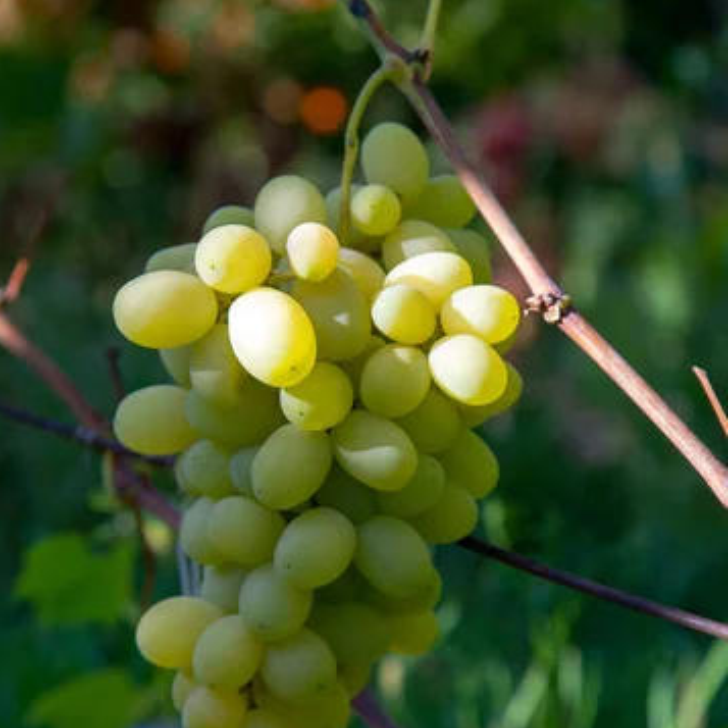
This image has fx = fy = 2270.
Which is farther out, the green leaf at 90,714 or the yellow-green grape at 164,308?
the green leaf

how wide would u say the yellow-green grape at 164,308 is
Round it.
2 centimeters

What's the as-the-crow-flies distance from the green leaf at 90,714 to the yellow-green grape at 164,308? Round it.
43 centimeters

